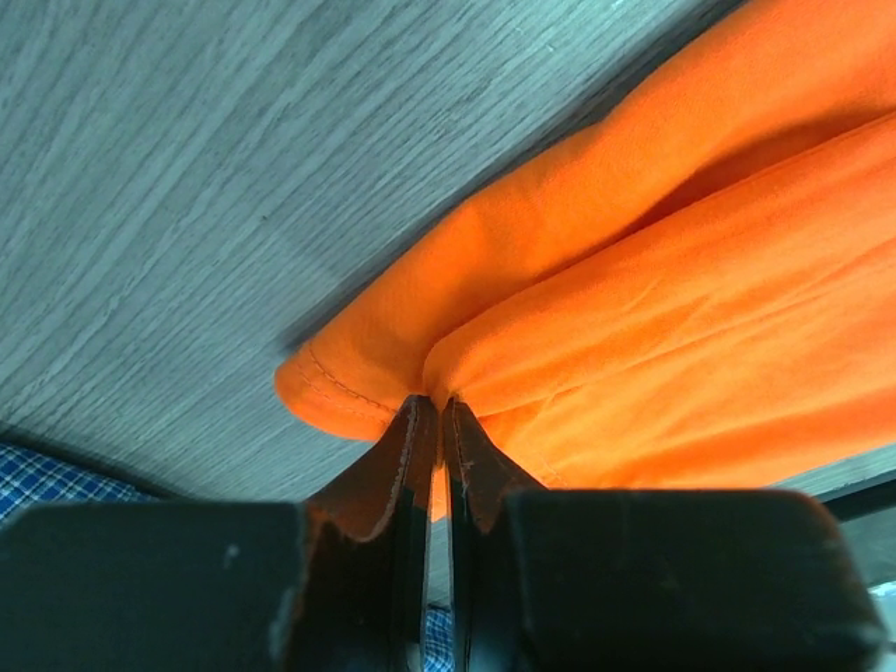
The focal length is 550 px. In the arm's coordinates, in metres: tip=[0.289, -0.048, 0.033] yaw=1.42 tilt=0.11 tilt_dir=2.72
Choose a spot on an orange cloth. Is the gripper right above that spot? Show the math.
Orange cloth: pixel (661, 307)
Where the gripper would land: (436, 383)
Offset right in the image ≈ 0.057 m
Offset up in the image ≈ 0.026 m
Image right, in the arm's axes = (cos(yaw), sin(yaw)) = (cos(1.42), sin(1.42)) = (0.150, 0.989)
Image up, in the arm's axes = (-sin(yaw), cos(yaw)) = (-0.989, 0.150)
Move = offset right · image right + offset up · image up = 0.057 · (0.150, 0.989) + 0.026 · (-0.989, 0.150) = (-0.017, 0.060) m
Target = tip + move = (0.289, -0.048) + (-0.017, 0.060) = (0.272, 0.012) m
Distance to move = √((-0.017)² + 0.060²) = 0.062 m
Lined up (within 0.02 m)? 0.062 ≥ 0.02, so no
